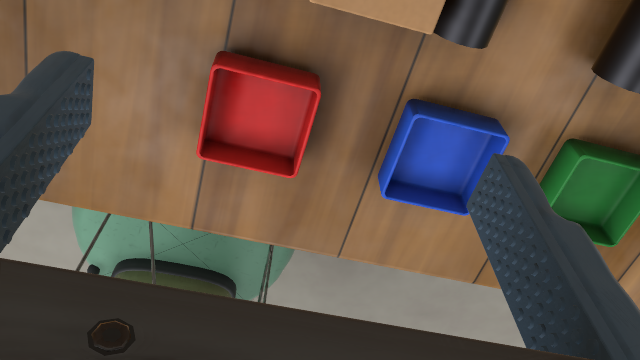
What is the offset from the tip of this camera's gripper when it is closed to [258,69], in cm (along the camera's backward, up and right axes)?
(-23.3, 6.7, -3.8)

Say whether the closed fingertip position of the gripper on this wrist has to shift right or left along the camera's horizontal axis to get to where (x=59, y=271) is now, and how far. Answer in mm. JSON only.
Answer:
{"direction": "left", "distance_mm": 24}

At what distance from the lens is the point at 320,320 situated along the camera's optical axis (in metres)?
0.067

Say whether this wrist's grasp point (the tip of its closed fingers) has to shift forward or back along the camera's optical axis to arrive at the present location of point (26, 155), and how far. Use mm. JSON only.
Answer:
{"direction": "back", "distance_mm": 48}

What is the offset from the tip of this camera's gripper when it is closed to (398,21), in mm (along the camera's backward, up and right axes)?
(-178, 85, 54)

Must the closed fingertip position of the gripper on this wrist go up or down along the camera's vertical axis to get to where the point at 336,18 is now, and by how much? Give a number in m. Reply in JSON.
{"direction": "up", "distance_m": 0.104}

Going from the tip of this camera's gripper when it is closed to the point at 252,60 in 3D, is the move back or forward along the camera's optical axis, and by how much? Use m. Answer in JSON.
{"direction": "forward", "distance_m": 0.243}

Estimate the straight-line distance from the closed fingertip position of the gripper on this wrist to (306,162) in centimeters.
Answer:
30.3

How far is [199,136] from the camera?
0.405 m

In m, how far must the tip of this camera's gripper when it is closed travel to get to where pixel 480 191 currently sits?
0.056

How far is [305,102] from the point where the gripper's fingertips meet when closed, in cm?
27.2

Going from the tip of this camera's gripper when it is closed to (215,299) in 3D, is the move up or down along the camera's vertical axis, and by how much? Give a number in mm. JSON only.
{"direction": "down", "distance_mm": 26}

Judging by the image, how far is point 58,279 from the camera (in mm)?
61

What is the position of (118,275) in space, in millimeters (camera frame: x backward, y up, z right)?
(-1217, -215, -454)

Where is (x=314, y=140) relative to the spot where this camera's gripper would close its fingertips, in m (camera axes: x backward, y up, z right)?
(-0.291, 0.021, 0.002)

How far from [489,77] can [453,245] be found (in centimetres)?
16.9

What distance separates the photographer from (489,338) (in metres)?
1.762

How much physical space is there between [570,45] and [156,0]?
30.4 cm

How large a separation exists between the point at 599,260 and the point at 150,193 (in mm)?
406

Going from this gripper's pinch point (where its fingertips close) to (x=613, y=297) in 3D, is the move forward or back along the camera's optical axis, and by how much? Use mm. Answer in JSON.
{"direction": "back", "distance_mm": 42}
